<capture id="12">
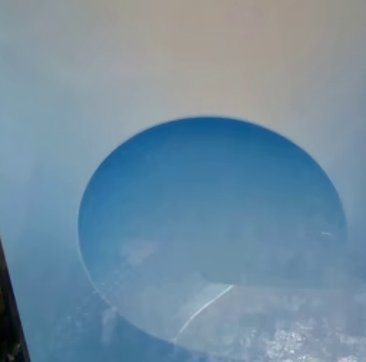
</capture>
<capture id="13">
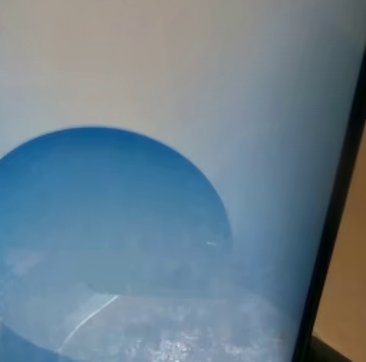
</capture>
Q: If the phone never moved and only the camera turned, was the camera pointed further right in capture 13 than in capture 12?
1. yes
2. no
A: 1
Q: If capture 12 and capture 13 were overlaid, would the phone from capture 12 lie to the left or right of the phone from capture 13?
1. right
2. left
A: 1
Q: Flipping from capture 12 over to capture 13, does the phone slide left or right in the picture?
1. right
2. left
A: 2
